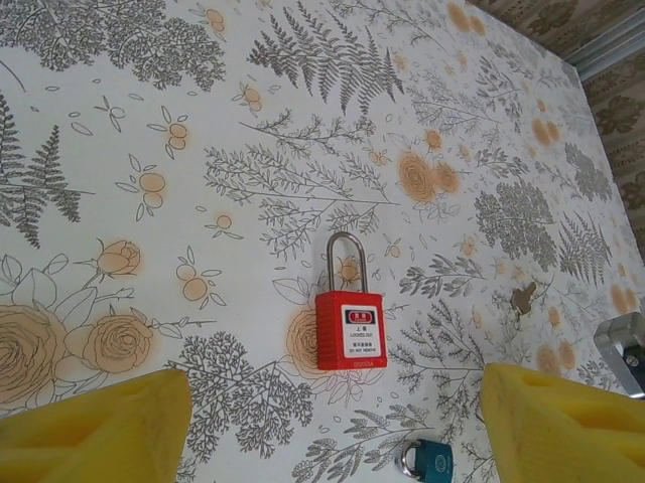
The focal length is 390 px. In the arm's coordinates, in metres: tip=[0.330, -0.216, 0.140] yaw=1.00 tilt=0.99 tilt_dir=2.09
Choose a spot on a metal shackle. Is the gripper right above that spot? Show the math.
Metal shackle: at (337, 235)
Where the gripper would land: (186, 394)
Offset right in the image ≈ 0.080 m
Offset up in the image ≈ 0.095 m
Image right, in the arm's axes = (cos(yaw), sin(yaw)) = (cos(1.00), sin(1.00)) = (0.540, 0.841)
Image up, in the arm's axes = (-sin(yaw), cos(yaw)) = (-0.841, 0.540)
Move = offset right × image right + offset up × image up = 0.080 × (0.540, 0.841) + 0.095 × (-0.841, 0.540) = (-0.037, 0.119) m
New position = tip + move = (0.330, -0.216) + (-0.037, 0.119) = (0.293, -0.097) m
Distance to move = √((-0.037)² + 0.119²) = 0.125 m
Lined up (within 0.02 m)? 0.125 ≥ 0.02, so no
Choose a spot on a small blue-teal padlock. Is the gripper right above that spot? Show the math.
Small blue-teal padlock: at (433, 457)
Where the gripper would land: (186, 394)
Offset right in the image ≈ 0.157 m
Offset up in the image ≈ -0.038 m
Image right, in the arm's axes = (cos(yaw), sin(yaw)) = (cos(1.00), sin(1.00)) = (0.540, 0.841)
Image up, in the arm's axes = (-sin(yaw), cos(yaw)) = (-0.841, 0.540)
Move = offset right × image right + offset up × image up = 0.157 × (0.540, 0.841) + (-0.038) × (-0.841, 0.540) = (0.117, 0.112) m
New position = tip + move = (0.330, -0.216) + (0.117, 0.112) = (0.447, -0.104) m
Distance to move = √(0.117² + 0.112²) = 0.162 m
Lined up (within 0.02 m)? 0.162 ≥ 0.02, so no
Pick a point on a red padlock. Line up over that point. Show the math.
Red padlock: at (350, 329)
Where the gripper would land: (186, 394)
Offset right in the image ≈ 0.084 m
Offset up in the image ≈ 0.035 m
Image right, in the arm's axes = (cos(yaw), sin(yaw)) = (cos(1.00), sin(1.00)) = (0.540, 0.841)
Image up, in the arm's axes = (-sin(yaw), cos(yaw)) = (-0.841, 0.540)
Move = offset right × image right + offset up × image up = 0.084 × (0.540, 0.841) + 0.035 × (-0.841, 0.540) = (0.016, 0.090) m
New position = tip + move = (0.330, -0.216) + (0.016, 0.090) = (0.346, -0.126) m
Distance to move = √(0.016² + 0.090²) = 0.091 m
Lined up before the move (within 0.02 m)? 0.091 ≥ 0.02, so no
